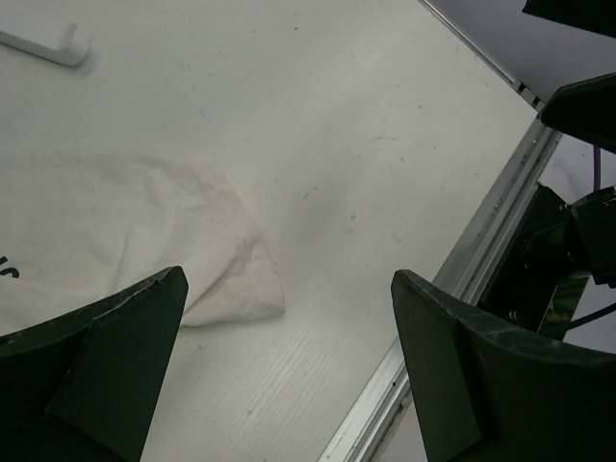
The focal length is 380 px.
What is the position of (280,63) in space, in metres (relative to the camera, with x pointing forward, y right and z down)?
(0.417, -0.022, -0.190)

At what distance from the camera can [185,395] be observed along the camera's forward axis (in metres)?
0.295

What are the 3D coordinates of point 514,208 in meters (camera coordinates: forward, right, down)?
(0.456, 0.260, -0.032)

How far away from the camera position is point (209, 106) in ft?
1.229

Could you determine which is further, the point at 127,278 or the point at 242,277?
the point at 242,277

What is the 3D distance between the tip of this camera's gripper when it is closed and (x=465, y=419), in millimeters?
82

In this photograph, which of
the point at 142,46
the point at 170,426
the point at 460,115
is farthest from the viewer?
the point at 460,115

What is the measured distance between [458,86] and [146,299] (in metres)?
0.504

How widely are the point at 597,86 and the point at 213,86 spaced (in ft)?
1.091

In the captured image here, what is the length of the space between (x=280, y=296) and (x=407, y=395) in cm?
15.0

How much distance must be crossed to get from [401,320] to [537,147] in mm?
493

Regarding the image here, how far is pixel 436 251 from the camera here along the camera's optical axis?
405mm

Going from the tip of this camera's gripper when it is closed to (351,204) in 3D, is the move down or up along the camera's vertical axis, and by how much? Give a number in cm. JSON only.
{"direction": "up", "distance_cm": 4.8}

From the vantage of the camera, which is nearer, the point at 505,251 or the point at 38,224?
the point at 38,224

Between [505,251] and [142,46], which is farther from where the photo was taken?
[505,251]

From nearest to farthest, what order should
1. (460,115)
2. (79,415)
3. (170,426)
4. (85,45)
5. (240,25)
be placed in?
(79,415) < (170,426) < (85,45) < (240,25) < (460,115)

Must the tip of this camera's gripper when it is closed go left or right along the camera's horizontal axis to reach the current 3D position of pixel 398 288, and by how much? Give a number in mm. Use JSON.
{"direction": "right", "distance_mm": 42}

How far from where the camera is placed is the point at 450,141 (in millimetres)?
460

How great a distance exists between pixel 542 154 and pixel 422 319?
507 millimetres

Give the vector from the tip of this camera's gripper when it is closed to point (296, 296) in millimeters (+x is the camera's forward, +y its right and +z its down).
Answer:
(196, 2, 40)

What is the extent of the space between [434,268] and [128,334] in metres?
0.350

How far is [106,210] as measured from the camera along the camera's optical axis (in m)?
0.317

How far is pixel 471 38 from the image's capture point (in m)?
0.542

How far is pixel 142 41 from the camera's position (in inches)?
14.69

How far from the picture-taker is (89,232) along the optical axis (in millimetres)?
308

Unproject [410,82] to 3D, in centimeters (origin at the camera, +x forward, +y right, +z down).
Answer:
(46.9, 13.7, -19.0)

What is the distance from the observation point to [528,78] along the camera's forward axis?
1.857 feet
